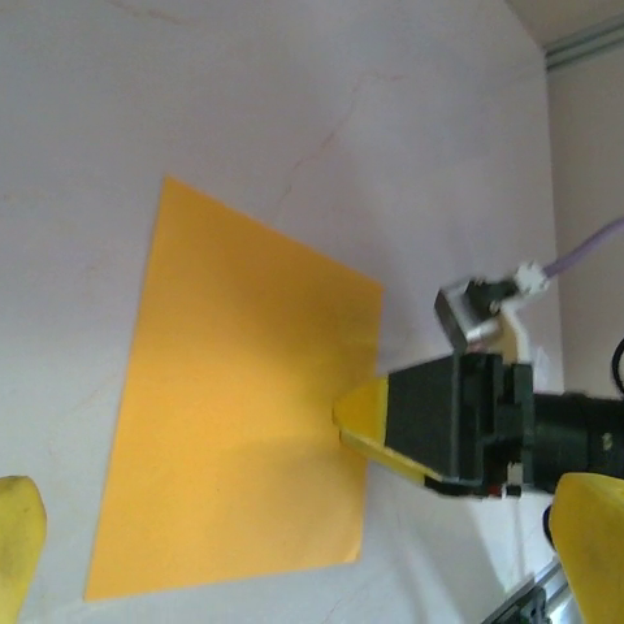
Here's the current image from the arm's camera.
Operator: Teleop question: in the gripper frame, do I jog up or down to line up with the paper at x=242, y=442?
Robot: Shift down.
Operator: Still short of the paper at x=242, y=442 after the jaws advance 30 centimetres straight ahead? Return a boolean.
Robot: false
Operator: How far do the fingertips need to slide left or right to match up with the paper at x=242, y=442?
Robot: Roughly 2.8 centimetres left for the paper at x=242, y=442.
